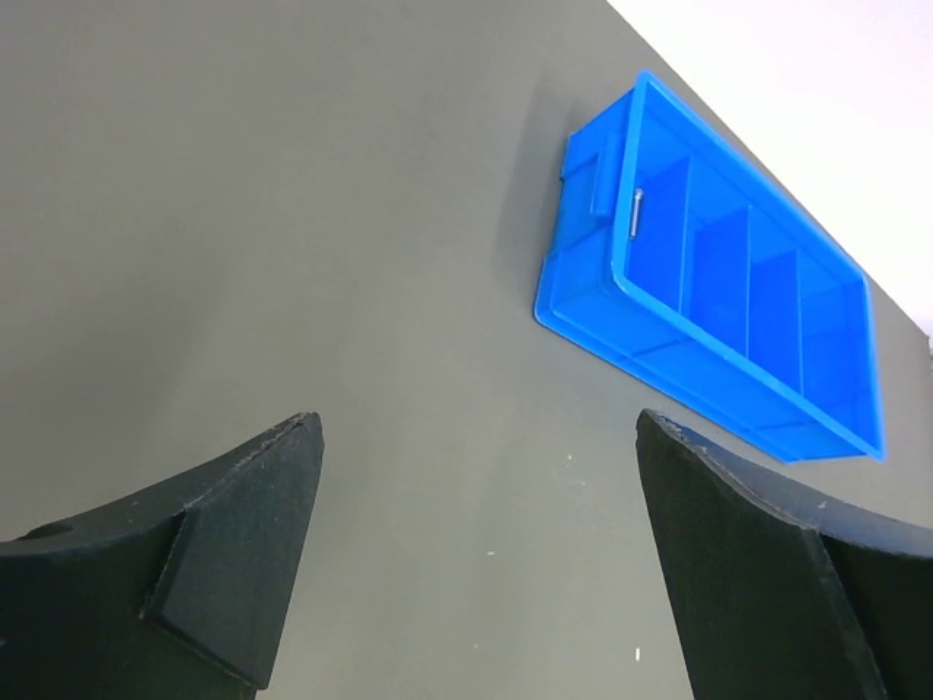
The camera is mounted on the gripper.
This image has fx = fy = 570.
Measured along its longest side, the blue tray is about 0.370 m.
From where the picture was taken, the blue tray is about 0.476 m away.
